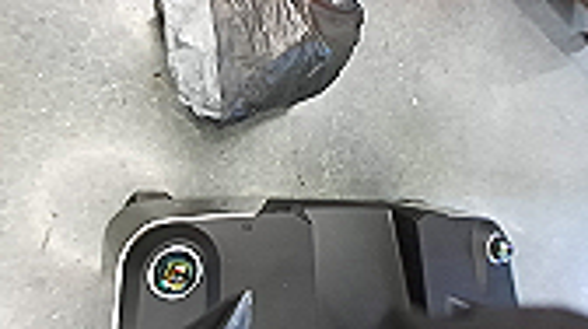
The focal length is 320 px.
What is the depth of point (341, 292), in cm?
47.7
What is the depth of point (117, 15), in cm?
59.4
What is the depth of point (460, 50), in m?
1.056
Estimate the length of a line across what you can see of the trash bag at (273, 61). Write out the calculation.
Physical size ≈ 31.1 cm
Edges: (169, 61), (344, 61)
Size in the image = 344 - 169 = 175 px
